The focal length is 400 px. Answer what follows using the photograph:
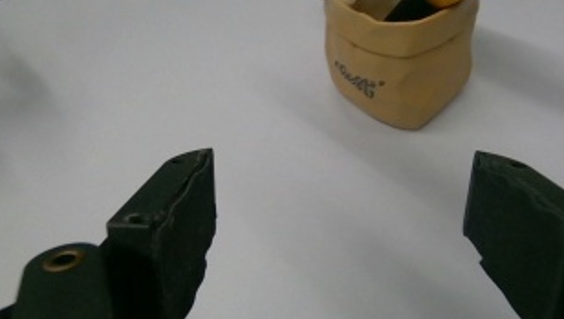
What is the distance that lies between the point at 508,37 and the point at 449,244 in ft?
0.489

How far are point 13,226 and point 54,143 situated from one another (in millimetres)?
67

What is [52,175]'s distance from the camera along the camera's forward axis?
291mm

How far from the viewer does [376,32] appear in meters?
0.179

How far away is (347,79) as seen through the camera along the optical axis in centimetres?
22.4

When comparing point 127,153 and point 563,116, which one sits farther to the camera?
point 127,153

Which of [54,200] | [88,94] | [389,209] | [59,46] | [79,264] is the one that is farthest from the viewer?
[59,46]

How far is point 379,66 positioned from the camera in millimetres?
194

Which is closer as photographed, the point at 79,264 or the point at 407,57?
the point at 79,264

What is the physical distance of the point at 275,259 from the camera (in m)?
0.207

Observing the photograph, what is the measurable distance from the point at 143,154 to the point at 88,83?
0.115 metres

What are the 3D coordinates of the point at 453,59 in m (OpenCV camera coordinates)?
(0.086, -0.050, 0.194)

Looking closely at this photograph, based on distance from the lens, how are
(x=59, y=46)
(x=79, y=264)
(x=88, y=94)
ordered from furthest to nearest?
(x=59, y=46) > (x=88, y=94) > (x=79, y=264)

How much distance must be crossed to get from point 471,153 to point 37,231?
0.270m

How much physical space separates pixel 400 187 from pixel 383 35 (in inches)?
3.15

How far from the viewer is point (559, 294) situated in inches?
2.68

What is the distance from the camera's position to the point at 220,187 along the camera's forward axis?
0.241m

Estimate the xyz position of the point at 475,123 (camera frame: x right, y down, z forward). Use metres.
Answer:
(0.109, -0.020, 0.218)

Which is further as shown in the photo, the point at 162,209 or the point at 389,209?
the point at 389,209

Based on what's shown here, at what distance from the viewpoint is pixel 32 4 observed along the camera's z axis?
0.464 m

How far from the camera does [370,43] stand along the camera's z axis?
0.186 m

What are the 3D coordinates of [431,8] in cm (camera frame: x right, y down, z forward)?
(6.5, -6.6, 16.7)

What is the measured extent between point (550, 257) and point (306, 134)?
0.182m
